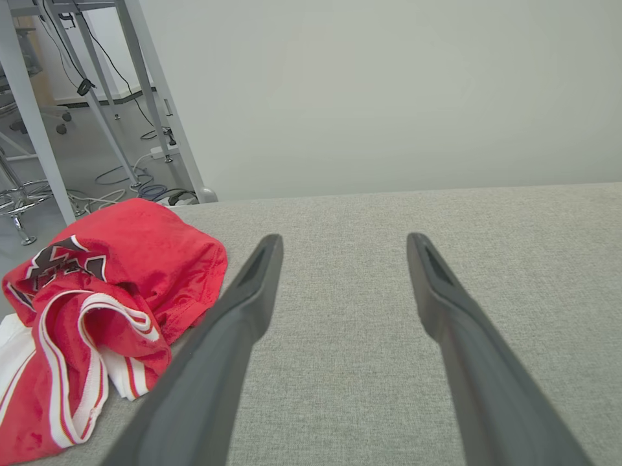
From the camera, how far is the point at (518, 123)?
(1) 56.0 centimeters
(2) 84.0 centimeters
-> 1
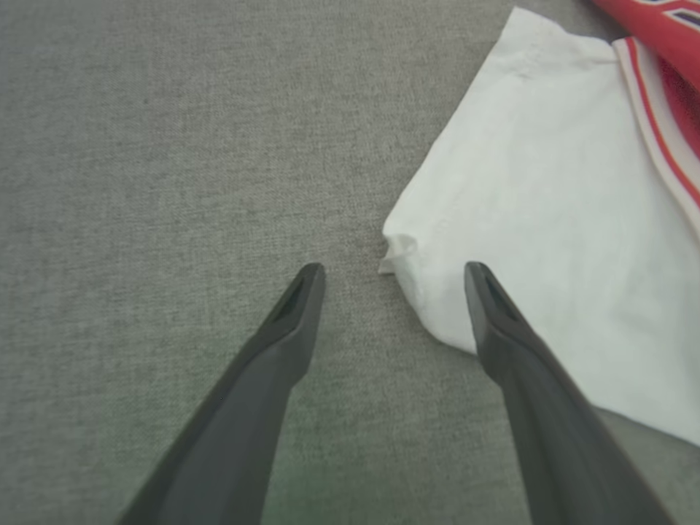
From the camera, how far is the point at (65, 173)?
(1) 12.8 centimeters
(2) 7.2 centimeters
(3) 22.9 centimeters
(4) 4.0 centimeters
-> 1
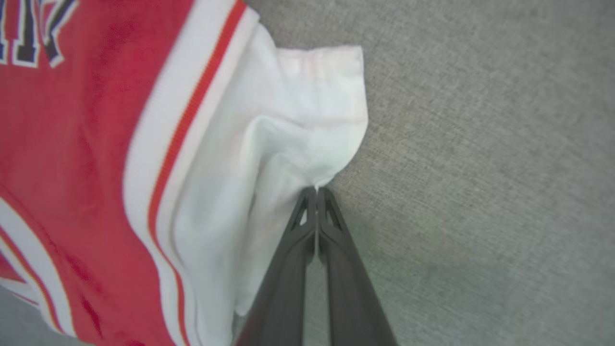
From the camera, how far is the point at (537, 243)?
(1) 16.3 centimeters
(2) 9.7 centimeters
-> 2
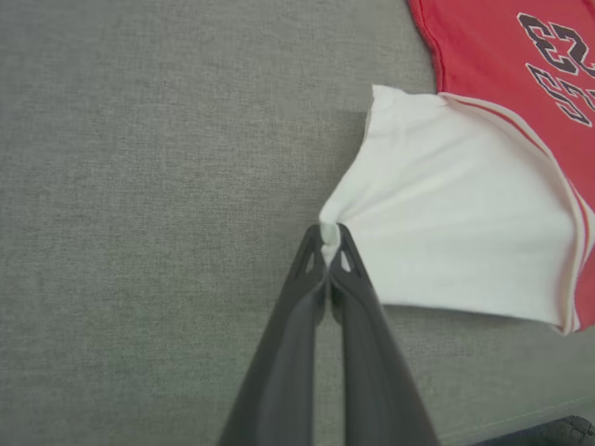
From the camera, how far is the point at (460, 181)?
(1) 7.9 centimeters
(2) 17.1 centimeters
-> 2
